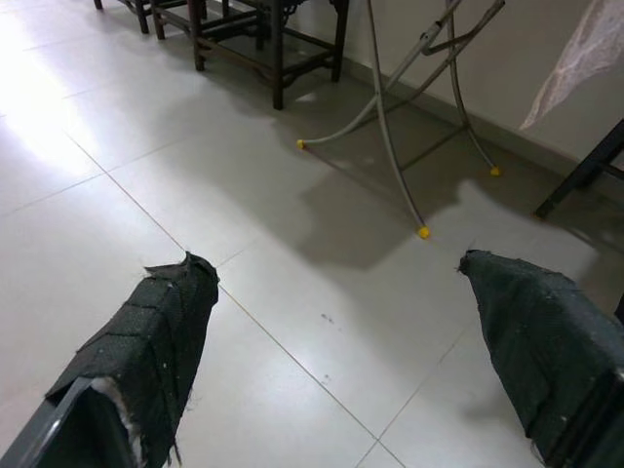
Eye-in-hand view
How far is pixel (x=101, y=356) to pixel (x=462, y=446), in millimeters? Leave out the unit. 943
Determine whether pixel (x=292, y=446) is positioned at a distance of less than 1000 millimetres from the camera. yes
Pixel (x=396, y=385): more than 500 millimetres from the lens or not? yes
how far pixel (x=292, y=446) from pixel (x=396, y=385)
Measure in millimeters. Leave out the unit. 266
